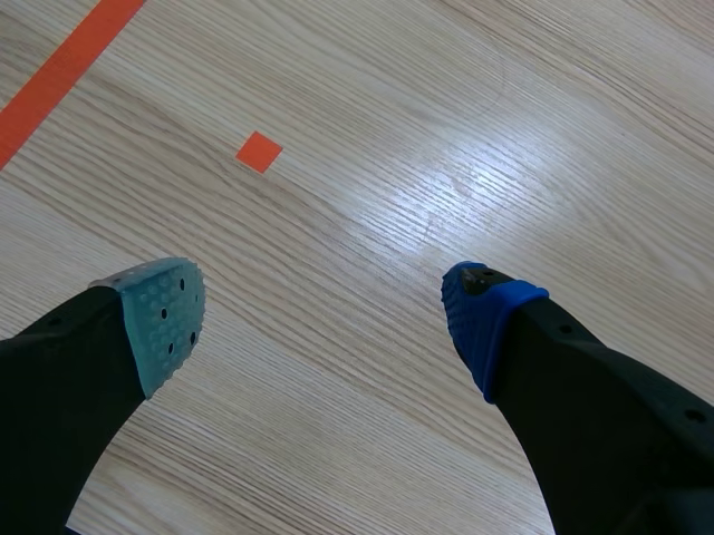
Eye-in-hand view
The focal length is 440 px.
Query: Which is nearer to the camera, would you say: the small orange-red square at [258, 151] or the spot at pixel [177, 514]? Format: JSON
Result: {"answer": "spot at pixel [177, 514]"}
Query: Need depth of the spot at pixel [393, 285] from the camera. Use centimeters. Format: JSON
Result: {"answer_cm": 25.7}
Query: camera to the spot at pixel [52, 285] distance pls
Use centimeters. Format: JSON
Result: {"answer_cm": 22.3}
Query: Say which is nearer to the lens: the spot at pixel [375, 130] or the spot at pixel [285, 397]. Format: JSON
Result: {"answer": "spot at pixel [285, 397]"}
Query: What's the camera depth reading for the spot at pixel [244, 373]? Use centimeters. Format: JSON
Result: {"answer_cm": 23.2}
